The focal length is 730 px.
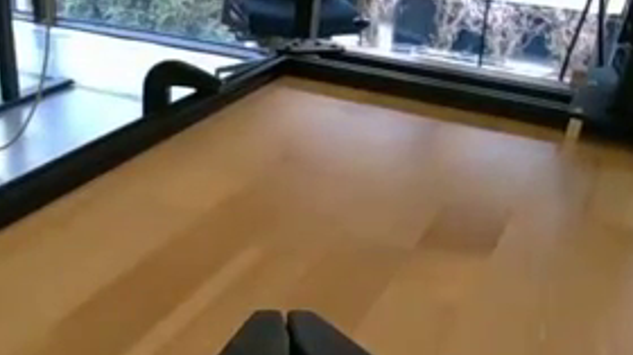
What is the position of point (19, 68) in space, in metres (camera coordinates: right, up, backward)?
(-1.421, 0.521, -3.373)

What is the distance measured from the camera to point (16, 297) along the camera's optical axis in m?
0.399

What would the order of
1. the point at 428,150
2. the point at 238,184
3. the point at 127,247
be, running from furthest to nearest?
the point at 428,150 → the point at 238,184 → the point at 127,247

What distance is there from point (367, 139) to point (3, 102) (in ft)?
8.935

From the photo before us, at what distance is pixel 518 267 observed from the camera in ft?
1.614

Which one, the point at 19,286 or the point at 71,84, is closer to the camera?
the point at 19,286

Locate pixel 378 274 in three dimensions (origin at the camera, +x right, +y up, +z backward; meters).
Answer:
(0.037, -0.062, -0.467)

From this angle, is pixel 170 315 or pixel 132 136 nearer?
pixel 170 315

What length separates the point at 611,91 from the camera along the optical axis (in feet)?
2.498

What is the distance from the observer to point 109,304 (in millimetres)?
405

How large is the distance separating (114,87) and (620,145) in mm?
2958

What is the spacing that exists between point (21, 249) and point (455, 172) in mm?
354

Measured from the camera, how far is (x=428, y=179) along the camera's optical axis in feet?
2.006

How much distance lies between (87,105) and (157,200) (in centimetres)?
278.8

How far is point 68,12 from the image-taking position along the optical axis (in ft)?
13.149

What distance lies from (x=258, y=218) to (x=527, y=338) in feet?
0.642

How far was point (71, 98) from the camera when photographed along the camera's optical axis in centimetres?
320.5

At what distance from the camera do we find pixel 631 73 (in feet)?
2.359

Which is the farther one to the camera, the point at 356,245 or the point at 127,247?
the point at 356,245

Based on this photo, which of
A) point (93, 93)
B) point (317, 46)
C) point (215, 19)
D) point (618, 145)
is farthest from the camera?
point (215, 19)

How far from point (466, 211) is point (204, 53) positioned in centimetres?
317.9

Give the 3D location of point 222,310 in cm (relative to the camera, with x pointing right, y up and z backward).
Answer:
(-5.4, -7.6, -41.1)

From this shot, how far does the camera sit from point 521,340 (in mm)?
419
